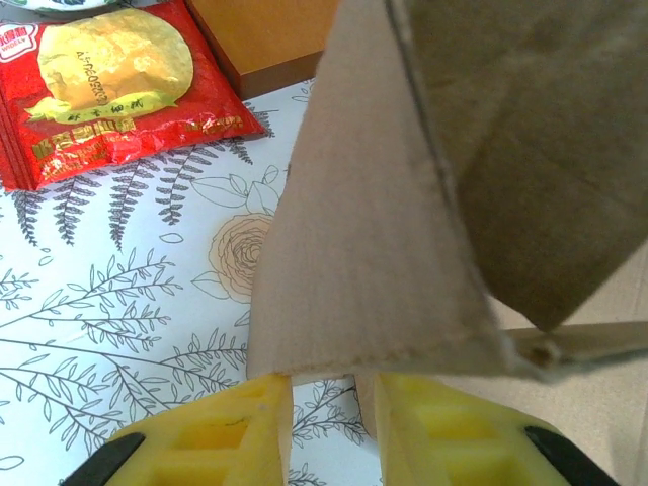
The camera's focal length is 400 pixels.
Operator: If the picture were gradually cropped from its right side, which of the red snack packet near (x=119, y=86) or the wooden block near (x=266, y=43) would survive longer?
A: the wooden block
B: the red snack packet
Robot: B
Operator: If the wooden block near (x=266, y=43) and the red snack packet near (x=119, y=86) exchange spots in this image, where does the red snack packet near (x=119, y=86) sit relative to the wooden block near (x=266, y=43), right or left?
A: right
B: left
Robot: A
